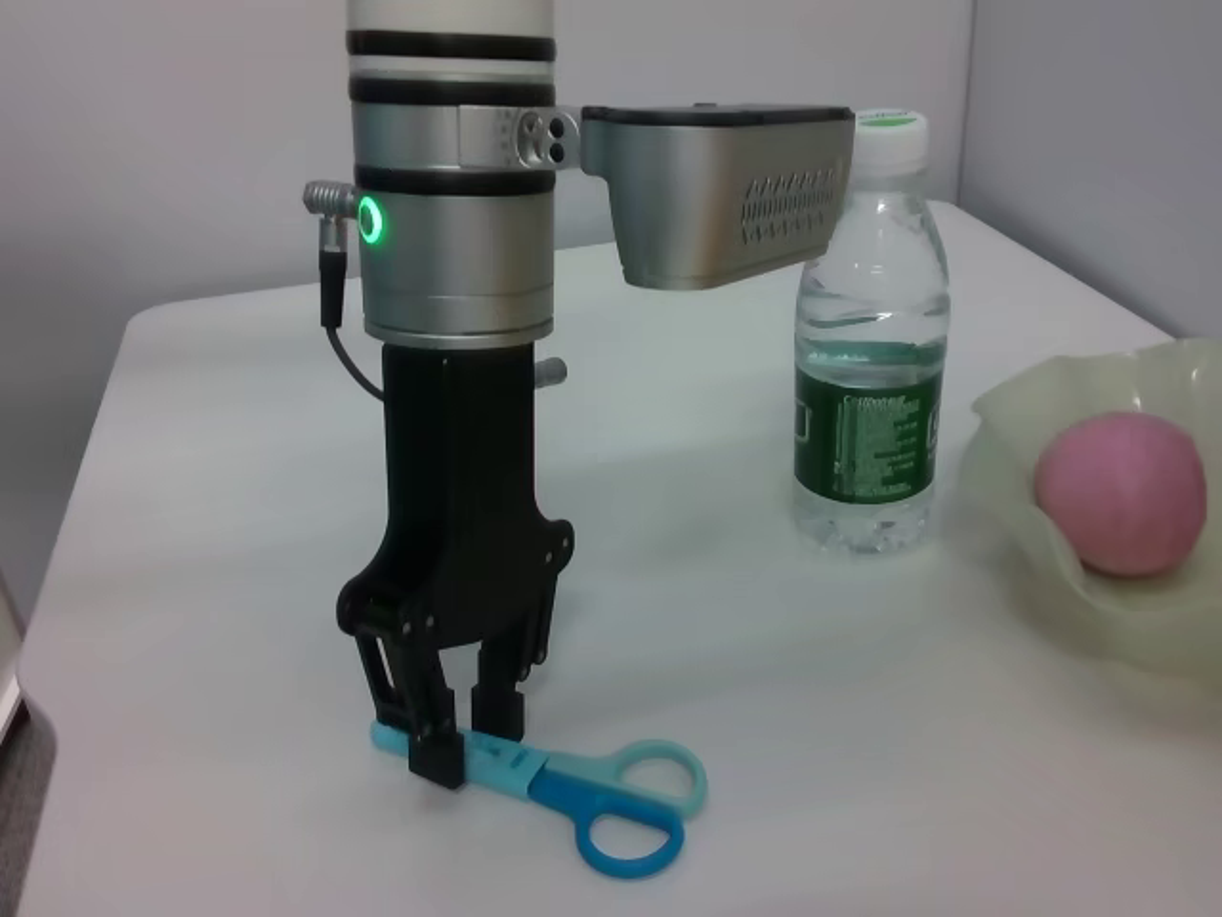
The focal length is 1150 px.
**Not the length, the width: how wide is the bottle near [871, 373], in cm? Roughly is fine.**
roughly 6 centimeters

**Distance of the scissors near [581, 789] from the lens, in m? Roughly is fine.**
roughly 0.39 meters

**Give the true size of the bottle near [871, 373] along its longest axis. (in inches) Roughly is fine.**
roughly 7 inches

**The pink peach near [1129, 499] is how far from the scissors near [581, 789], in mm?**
roughly 237 millimeters

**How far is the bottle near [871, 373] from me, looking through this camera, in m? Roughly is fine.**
roughly 0.46 meters

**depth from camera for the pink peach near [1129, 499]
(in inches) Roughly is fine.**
roughly 18 inches

